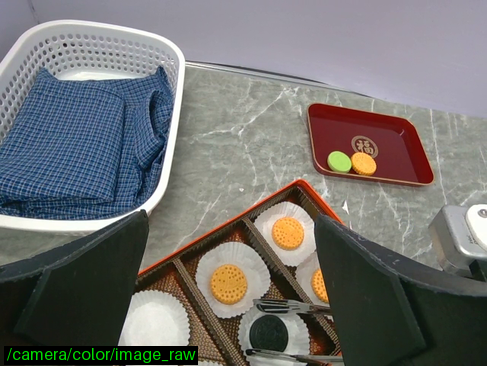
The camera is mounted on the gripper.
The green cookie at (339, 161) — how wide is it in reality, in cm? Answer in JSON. {"result_cm": 4.5}
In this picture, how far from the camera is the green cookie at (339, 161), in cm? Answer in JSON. {"result_cm": 52.9}
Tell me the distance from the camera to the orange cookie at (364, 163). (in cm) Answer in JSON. {"result_cm": 53.5}
